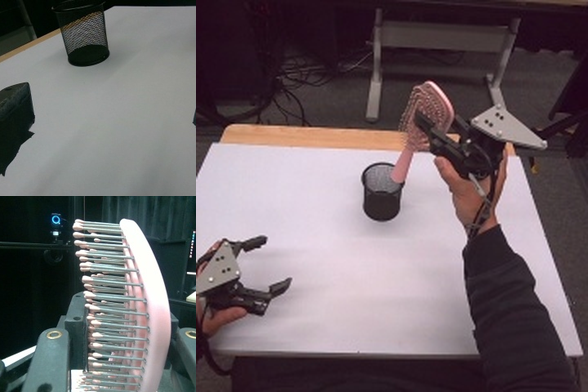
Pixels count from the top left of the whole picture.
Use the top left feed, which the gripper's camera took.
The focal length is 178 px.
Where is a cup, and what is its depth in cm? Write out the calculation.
Location: (86, 34)
Edge pixels: (61, 34), (106, 30)
Size in pixels = √((106 − 61)² + (34 − 30)²) = 45 px
Physical size ≈ 7.8 cm
Distance from the camera = focal length × physical size / size in pixels = 178 × 7.8 / 45 = 30.9 cm
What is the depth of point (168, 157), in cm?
16.5
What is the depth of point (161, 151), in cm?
17.0
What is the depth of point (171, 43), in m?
0.352
